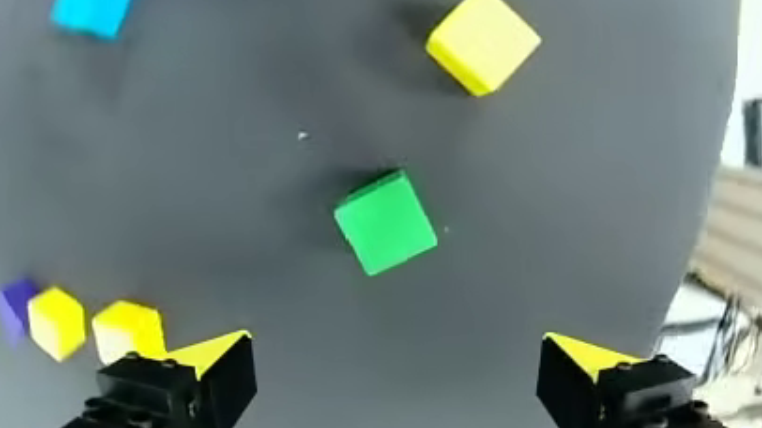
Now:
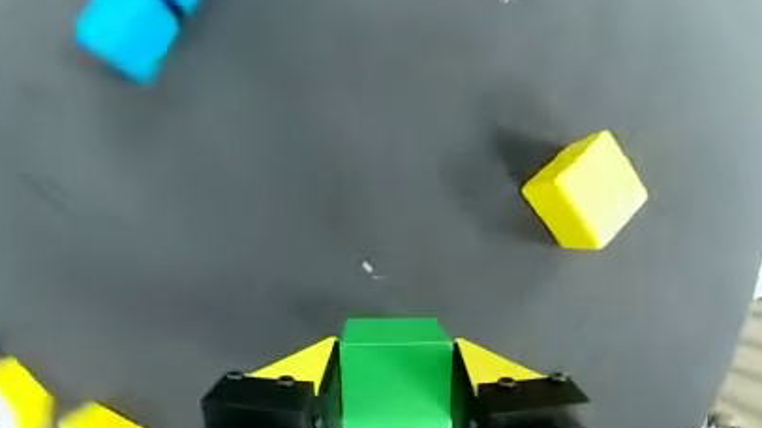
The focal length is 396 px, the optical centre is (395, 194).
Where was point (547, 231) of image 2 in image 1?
[455, 81]
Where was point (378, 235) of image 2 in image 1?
[308, 107]
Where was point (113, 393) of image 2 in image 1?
[132, 290]
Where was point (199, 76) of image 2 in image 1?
[155, 20]
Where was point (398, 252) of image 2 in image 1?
[327, 118]
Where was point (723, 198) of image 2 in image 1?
[658, 40]
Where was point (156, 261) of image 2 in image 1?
[151, 170]
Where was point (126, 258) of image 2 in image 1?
[129, 174]
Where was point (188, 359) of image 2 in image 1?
[187, 241]
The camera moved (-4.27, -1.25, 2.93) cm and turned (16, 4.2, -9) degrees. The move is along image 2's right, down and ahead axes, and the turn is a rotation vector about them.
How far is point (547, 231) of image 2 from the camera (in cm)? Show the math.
Match in image 1: (455, 81)
Lens distortion: too large to triangulate
Depth ≈ 15.1 cm
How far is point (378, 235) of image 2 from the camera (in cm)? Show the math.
Match in image 1: (308, 107)
Lens distortion: small
Corrected for the turn = (308, 107) rotated by (-16, -4.2, 9) degrees = (286, 203)
Shift in x = 286 - 378 = -92 px
Pixels from centre = 286 - 395 = -109 px
Depth = (focal length * move right - pixels from centre * move ahead) / shift = (396 * (-4.27) - (-109) * 2.93) / (-92) = (-1690.92 - (-319.37)) / (-92) = -1371.55 / (-92) = 14.9 cm
